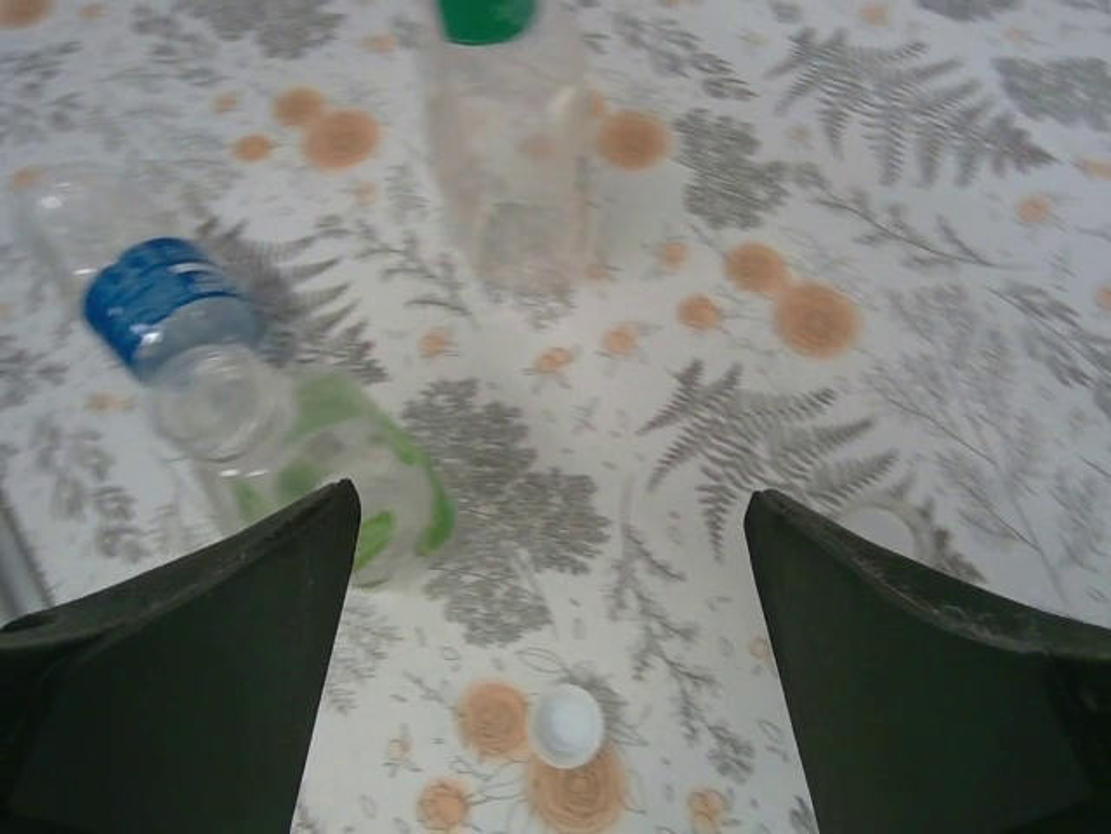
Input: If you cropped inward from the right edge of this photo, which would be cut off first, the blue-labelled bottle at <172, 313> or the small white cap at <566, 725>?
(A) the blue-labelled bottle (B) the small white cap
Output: B
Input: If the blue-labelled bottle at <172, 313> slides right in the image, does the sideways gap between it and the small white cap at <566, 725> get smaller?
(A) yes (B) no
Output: A
